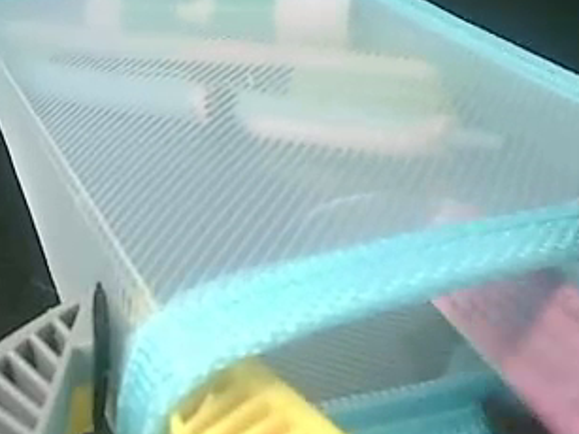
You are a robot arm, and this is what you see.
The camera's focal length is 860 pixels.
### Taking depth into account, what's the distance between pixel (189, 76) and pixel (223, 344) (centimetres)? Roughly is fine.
about 14 cm

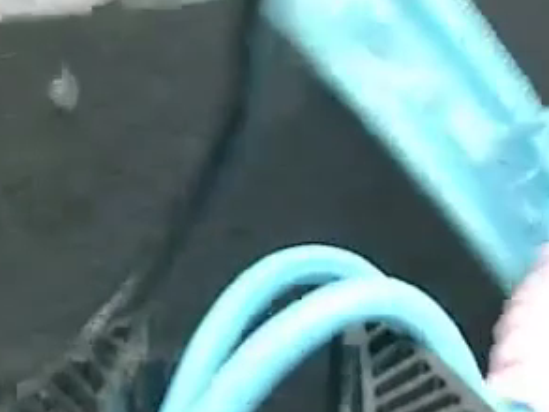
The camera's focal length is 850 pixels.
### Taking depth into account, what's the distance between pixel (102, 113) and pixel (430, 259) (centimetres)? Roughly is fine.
about 14 cm

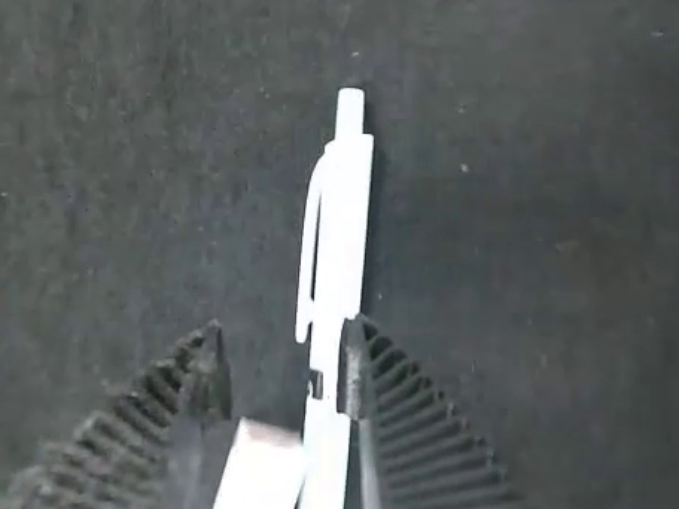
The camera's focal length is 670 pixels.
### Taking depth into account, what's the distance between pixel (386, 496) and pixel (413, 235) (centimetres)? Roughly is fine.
about 8 cm

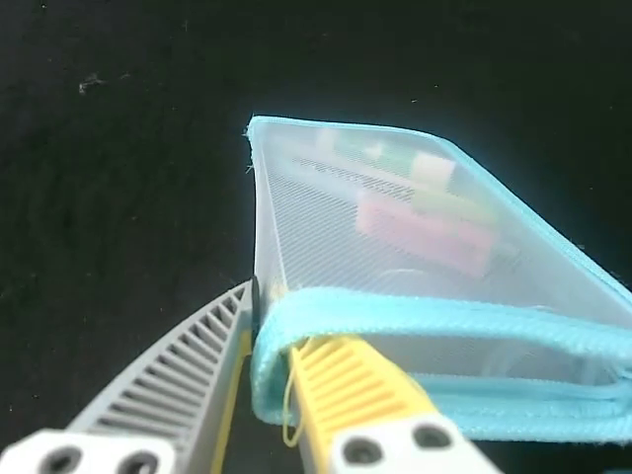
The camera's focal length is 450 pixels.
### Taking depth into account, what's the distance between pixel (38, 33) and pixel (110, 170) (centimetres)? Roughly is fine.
about 15 cm

